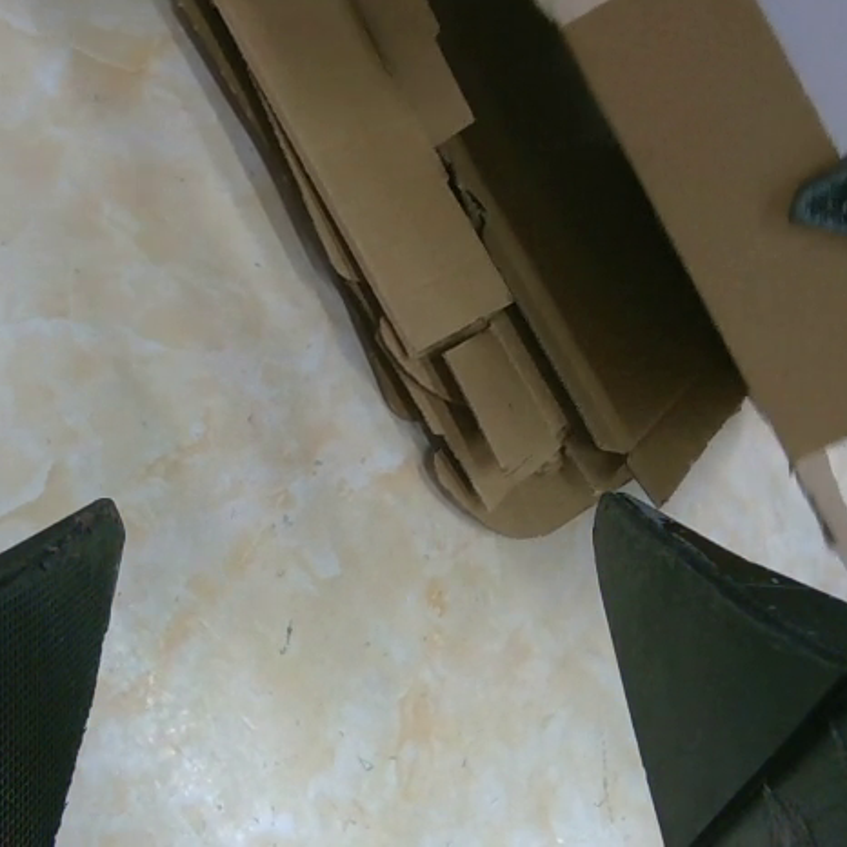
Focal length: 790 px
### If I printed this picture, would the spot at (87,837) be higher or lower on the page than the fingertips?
lower

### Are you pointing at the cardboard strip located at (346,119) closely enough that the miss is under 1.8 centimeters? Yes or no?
no

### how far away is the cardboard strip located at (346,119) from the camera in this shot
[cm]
about 31.2 centimeters

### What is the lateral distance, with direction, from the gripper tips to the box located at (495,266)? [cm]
right 5.7 centimeters

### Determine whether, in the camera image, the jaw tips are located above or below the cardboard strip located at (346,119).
below

